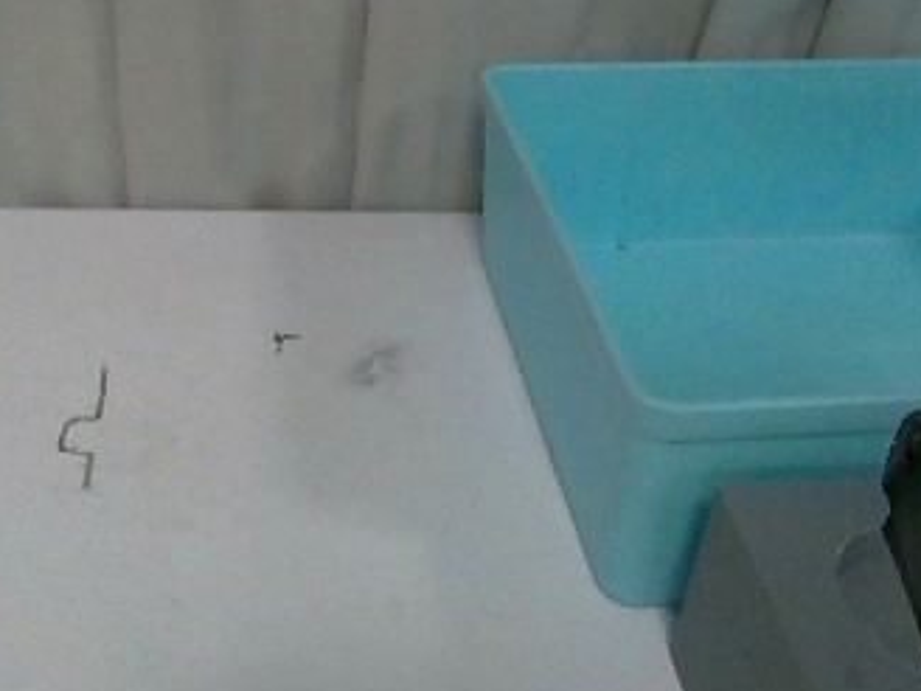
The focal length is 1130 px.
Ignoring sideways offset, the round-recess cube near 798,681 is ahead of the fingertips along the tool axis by 10.5 cm.
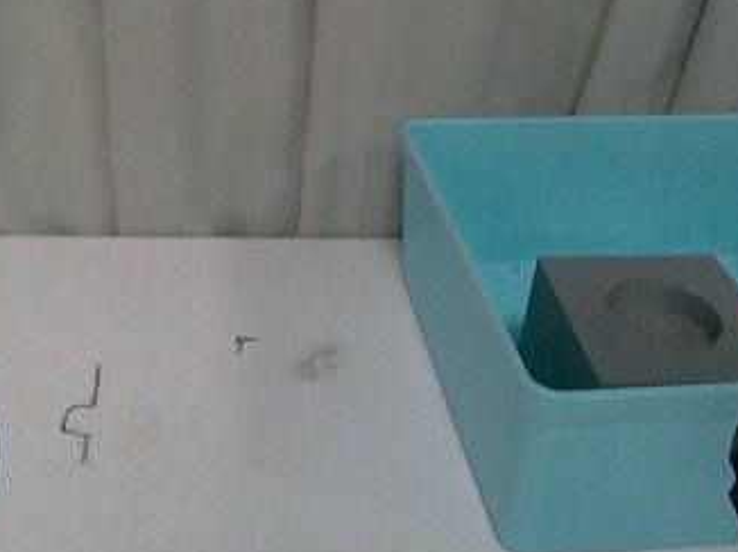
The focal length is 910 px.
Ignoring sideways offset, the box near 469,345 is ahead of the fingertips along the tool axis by 25.4 cm.
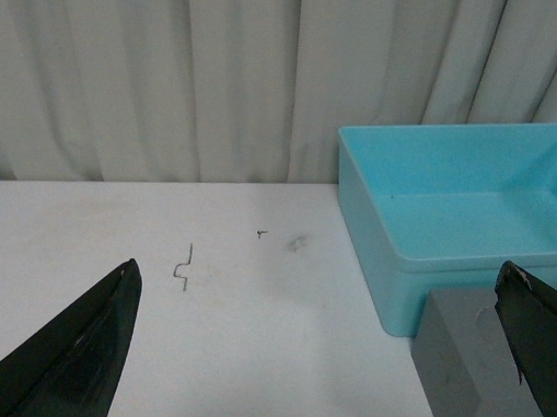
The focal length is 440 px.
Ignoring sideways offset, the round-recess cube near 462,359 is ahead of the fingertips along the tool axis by 10.7 cm.
